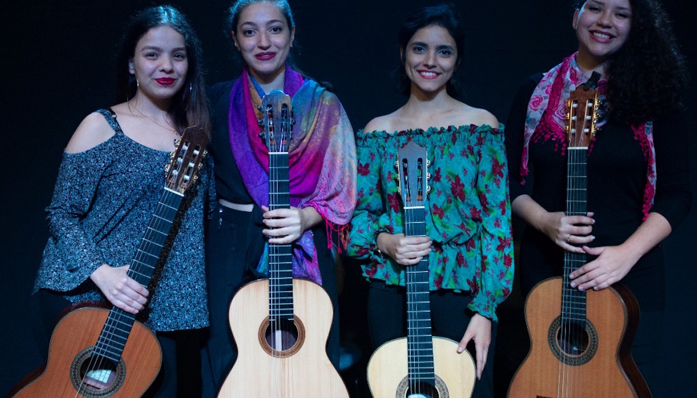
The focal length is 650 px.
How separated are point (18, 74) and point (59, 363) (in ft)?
6.38

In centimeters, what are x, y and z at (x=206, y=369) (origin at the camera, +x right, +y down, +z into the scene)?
(-51, 61, 233)

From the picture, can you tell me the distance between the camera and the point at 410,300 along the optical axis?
2171 millimetres

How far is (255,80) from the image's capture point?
7.67 ft

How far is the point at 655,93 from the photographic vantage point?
7.09 ft

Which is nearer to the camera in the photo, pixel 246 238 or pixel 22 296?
pixel 246 238

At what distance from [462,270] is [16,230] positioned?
2421 mm

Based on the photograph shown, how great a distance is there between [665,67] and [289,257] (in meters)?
1.40

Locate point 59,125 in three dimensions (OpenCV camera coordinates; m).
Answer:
(-1.50, -0.38, 3.36)

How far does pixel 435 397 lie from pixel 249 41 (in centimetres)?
136

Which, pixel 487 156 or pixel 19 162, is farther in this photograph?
pixel 19 162

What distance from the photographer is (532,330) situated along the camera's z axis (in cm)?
219

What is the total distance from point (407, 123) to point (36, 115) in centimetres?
210

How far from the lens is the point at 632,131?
2.22 meters

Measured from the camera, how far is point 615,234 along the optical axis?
86.7 inches

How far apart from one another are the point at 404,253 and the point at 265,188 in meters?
0.52

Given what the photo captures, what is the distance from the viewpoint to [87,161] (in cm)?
209

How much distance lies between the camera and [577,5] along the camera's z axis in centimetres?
237

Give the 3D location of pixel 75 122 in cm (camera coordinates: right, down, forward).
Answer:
(-142, -40, 337)

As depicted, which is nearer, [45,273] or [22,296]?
[45,273]

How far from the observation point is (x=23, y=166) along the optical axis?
11.0ft
